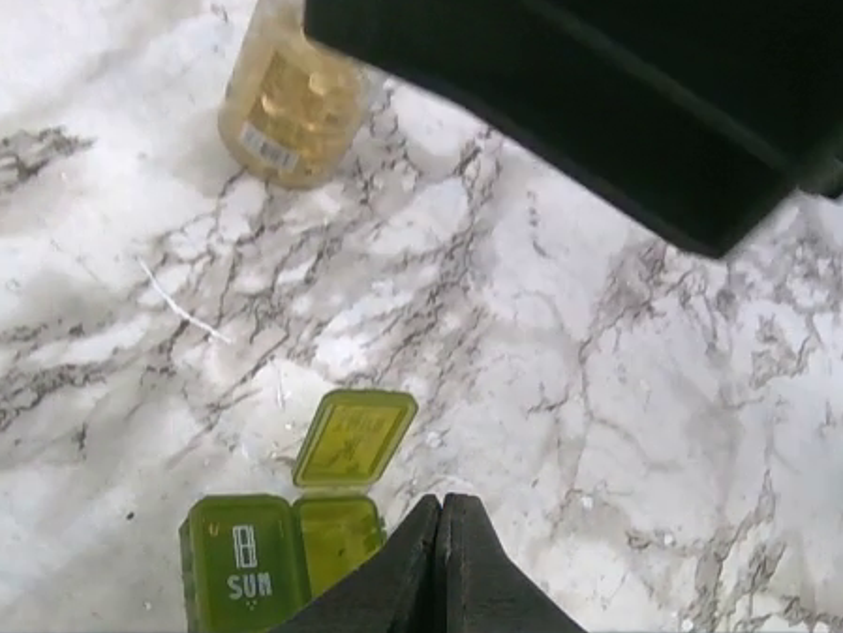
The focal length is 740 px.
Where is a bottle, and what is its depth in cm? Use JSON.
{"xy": [295, 104], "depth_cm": 26.1}
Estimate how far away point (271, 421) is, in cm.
24.9
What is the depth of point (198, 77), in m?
0.296
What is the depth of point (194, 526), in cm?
19.9
